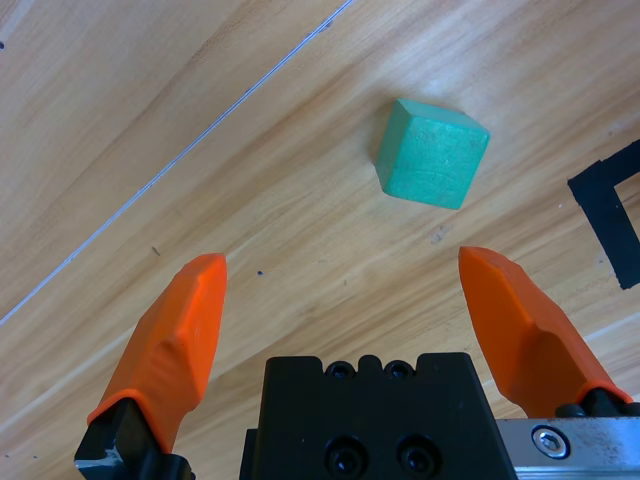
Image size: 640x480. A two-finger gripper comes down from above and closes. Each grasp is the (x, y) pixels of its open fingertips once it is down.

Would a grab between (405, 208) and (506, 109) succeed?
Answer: Yes

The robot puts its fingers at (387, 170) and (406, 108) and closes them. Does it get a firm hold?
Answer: No

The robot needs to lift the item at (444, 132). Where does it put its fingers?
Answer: [[401, 203], [447, 78]]

